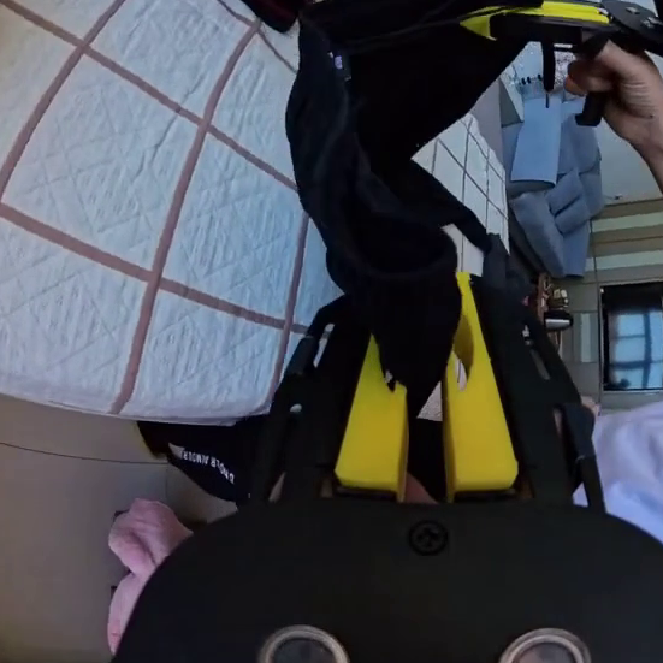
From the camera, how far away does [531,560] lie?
42 mm

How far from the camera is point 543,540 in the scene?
0.144 ft

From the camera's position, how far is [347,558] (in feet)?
0.17

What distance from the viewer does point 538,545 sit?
0.04 metres

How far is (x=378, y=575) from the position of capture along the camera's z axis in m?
0.05
